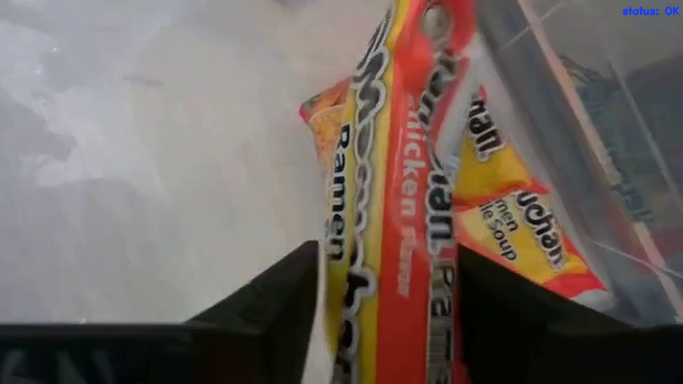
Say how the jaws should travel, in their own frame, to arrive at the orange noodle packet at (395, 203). Right by 0.1 cm / up by 2.8 cm / back by 2.6 cm.
